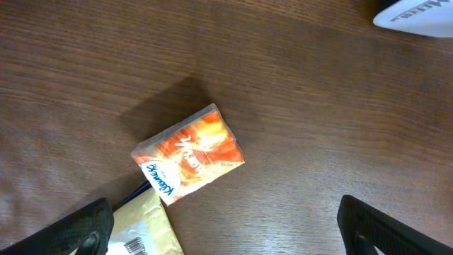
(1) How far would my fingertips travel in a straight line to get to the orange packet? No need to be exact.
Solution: 8 centimeters
